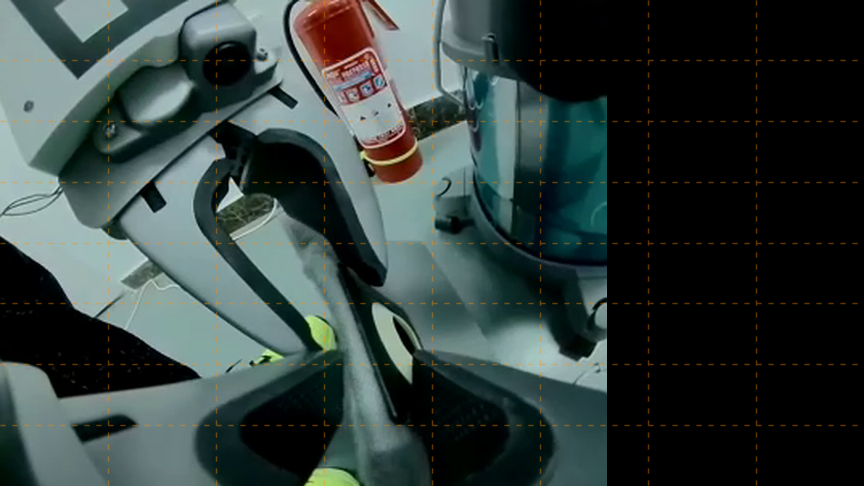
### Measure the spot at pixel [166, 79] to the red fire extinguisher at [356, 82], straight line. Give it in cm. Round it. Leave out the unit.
39

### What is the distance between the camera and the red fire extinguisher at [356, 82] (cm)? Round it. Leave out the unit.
38

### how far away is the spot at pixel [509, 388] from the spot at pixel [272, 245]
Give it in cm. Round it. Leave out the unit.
66

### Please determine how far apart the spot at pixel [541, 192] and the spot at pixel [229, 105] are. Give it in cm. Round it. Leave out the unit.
26

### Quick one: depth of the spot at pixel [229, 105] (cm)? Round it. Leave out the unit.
11

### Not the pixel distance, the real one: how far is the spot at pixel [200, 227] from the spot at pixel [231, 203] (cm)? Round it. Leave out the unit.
72

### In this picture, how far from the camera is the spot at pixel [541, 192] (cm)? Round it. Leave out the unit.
15

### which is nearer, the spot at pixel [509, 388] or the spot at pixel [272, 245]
spot at pixel [509, 388]

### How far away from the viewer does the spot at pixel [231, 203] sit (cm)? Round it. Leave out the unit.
79

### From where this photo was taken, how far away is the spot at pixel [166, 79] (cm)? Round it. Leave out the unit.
9

